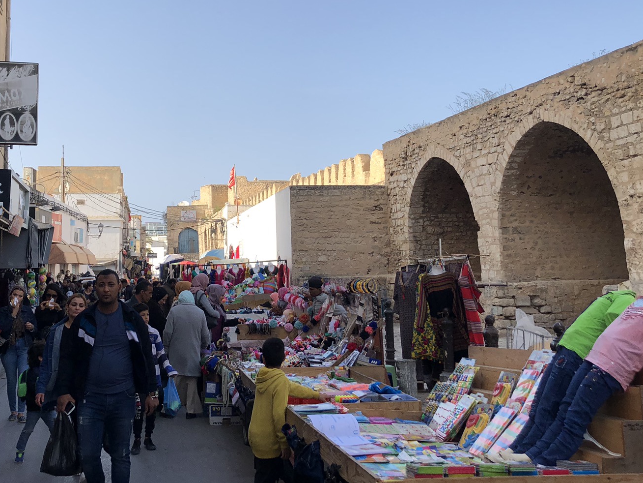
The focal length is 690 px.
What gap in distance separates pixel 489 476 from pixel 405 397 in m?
2.20

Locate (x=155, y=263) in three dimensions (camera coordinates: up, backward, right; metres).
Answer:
(-1.92, -59.29, -14.55)

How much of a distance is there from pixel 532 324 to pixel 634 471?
3444 mm

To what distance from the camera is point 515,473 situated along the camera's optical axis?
373 cm

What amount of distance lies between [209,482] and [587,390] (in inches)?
116

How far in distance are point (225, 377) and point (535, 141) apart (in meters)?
9.44

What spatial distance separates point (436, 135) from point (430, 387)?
10405 millimetres

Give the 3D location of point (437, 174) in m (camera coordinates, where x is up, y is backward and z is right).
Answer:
(1.84, -19.03, 3.12)

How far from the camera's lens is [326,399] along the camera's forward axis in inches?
225

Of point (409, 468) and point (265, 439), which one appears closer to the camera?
point (409, 468)

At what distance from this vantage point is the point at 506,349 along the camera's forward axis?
223 inches

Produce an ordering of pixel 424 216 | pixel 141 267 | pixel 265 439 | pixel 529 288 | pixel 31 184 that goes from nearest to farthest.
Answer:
pixel 265 439, pixel 529 288, pixel 424 216, pixel 31 184, pixel 141 267

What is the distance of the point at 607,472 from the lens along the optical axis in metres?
4.04

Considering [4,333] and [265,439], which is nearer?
[265,439]

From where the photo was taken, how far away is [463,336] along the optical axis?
8133 mm

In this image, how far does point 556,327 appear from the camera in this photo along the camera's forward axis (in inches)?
222

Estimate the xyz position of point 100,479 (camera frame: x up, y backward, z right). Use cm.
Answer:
(-157, -452, -146)

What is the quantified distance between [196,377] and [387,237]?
13.2 meters

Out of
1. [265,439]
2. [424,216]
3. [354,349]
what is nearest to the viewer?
[265,439]

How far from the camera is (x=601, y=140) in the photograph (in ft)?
41.2

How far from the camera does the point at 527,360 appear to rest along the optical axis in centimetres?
531

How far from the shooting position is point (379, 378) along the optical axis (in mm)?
6734

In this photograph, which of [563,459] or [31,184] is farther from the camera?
[31,184]
